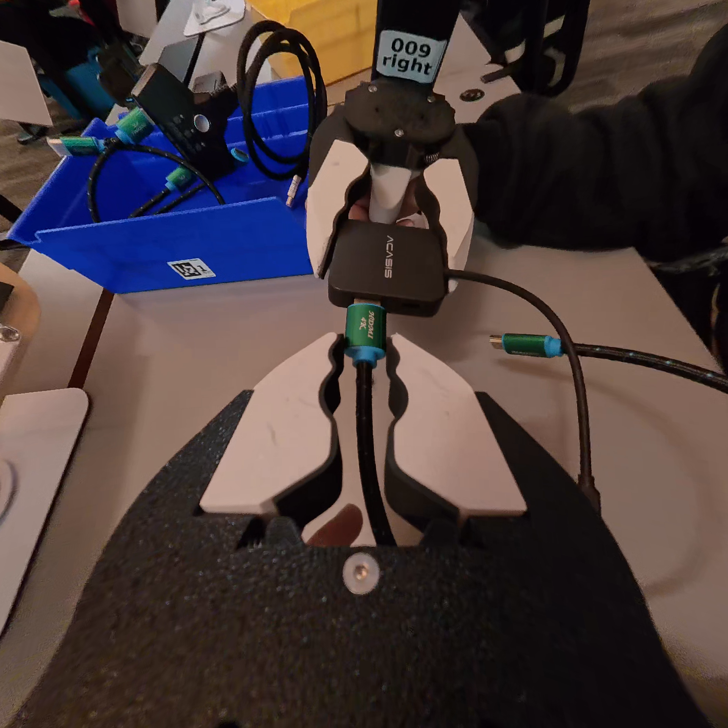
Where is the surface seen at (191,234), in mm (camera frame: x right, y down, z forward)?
(-164, -123, 291)

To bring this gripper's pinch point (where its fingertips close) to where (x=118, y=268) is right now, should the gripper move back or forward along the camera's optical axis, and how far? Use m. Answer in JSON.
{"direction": "forward", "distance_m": 0.197}

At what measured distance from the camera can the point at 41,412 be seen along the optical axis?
319 millimetres

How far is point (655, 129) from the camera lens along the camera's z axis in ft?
0.83

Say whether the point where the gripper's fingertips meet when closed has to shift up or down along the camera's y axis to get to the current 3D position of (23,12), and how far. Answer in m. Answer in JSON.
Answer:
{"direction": "up", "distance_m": 2.289}

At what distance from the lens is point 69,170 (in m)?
0.35

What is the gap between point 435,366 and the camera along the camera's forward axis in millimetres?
105

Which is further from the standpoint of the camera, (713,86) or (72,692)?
(713,86)

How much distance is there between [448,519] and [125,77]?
86.8 cm

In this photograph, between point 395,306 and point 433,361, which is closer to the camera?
point 433,361

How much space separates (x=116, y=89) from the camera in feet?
1.77

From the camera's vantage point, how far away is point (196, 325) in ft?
1.13

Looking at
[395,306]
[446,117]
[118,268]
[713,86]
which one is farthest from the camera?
[118,268]

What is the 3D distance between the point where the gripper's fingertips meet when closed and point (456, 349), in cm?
16.1

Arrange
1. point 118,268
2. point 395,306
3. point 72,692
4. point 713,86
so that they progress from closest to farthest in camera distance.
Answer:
point 72,692 < point 395,306 < point 713,86 < point 118,268

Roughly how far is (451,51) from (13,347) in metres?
0.74

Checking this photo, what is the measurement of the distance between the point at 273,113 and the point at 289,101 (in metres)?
0.02

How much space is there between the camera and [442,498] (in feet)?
0.21

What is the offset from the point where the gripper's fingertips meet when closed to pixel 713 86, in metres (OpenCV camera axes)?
(0.267, -0.201, 0.090)

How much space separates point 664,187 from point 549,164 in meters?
0.10

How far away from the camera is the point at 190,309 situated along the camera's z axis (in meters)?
0.36

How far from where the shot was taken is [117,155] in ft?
1.28

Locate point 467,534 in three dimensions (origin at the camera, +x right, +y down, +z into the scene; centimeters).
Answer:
(2.1, 3.5, 6.3)

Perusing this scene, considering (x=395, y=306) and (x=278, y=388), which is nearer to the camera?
(x=278, y=388)

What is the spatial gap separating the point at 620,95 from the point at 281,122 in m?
2.11

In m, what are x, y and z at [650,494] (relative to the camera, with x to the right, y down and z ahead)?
(0.196, 0.089, 0.208)

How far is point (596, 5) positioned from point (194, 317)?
3.32m
